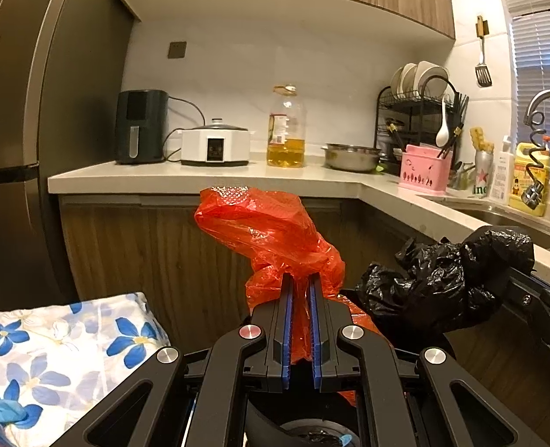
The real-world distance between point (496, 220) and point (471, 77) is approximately 67.7 cm.
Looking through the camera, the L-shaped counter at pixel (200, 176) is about 68.3 cm away.
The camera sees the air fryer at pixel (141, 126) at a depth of 89.6 cm.
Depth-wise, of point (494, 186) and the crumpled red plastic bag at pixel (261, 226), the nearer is the crumpled red plastic bag at pixel (261, 226).
